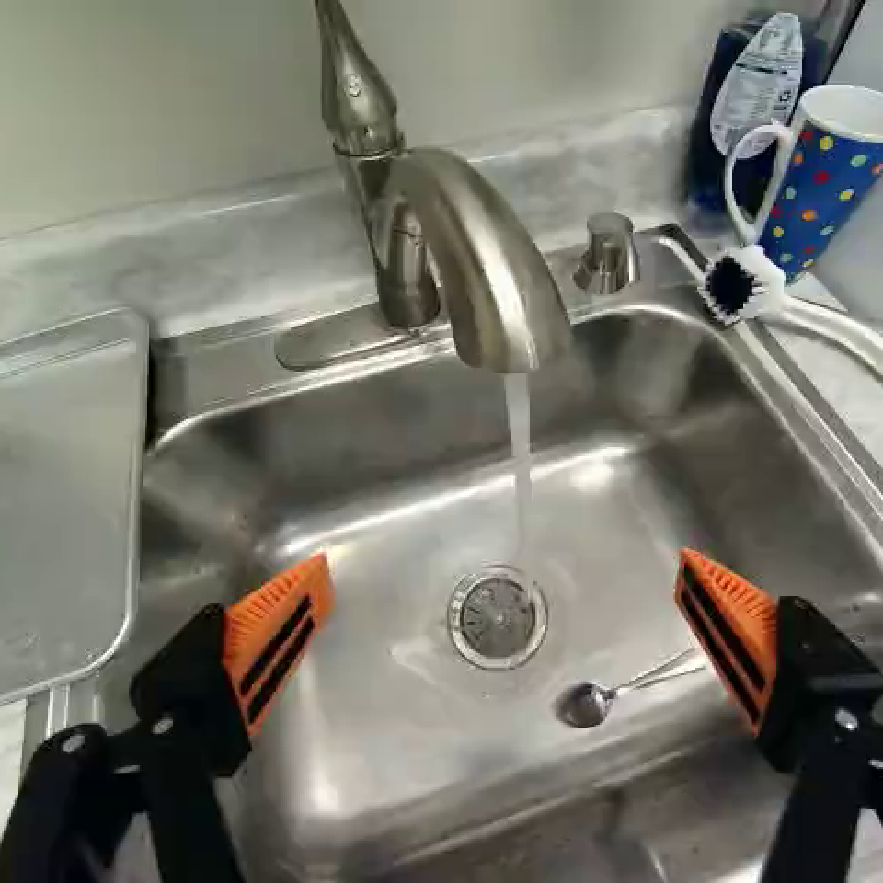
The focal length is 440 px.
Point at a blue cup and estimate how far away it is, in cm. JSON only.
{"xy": [847, 133], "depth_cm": 31.4}
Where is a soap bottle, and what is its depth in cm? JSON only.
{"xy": [790, 46], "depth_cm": 33.4}
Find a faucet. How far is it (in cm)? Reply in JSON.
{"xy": [431, 210], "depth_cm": 18.7}
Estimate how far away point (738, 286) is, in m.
0.387
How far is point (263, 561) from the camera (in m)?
0.489
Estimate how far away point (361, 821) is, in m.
0.410
